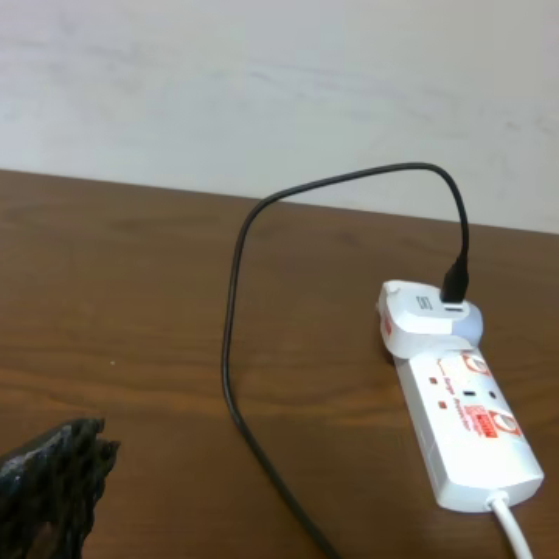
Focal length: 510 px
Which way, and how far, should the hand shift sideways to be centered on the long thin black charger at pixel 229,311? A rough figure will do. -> Left 9 centimetres
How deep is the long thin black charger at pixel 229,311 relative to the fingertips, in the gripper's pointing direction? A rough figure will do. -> 27 centimetres
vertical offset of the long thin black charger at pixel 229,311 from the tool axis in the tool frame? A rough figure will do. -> Down 11 centimetres
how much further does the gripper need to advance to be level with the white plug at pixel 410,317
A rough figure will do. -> 23 centimetres
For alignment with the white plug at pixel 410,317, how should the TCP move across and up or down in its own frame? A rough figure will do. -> Right 5 centimetres; down 10 centimetres
